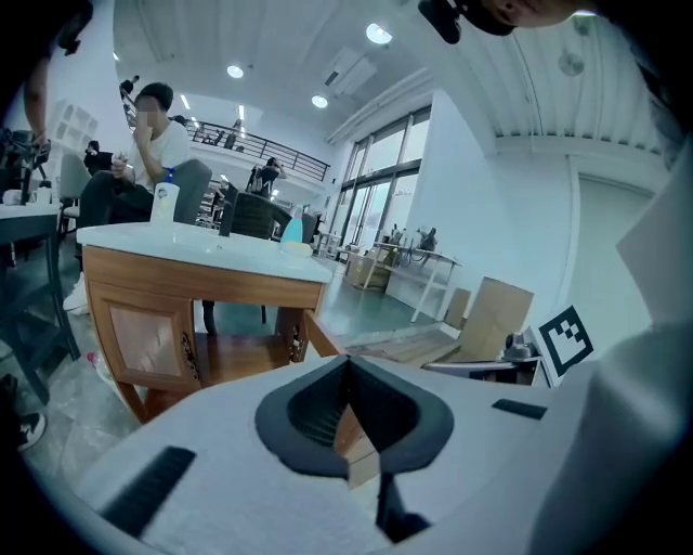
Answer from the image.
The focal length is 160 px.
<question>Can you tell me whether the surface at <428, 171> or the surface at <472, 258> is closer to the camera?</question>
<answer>the surface at <472, 258></answer>
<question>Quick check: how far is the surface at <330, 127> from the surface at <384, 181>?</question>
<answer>373 cm</answer>
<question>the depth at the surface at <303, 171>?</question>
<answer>529 cm</answer>
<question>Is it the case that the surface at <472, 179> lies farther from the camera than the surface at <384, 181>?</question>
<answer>no</answer>
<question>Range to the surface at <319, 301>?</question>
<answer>40 cm</answer>
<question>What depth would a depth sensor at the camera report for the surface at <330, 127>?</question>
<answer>489 cm</answer>
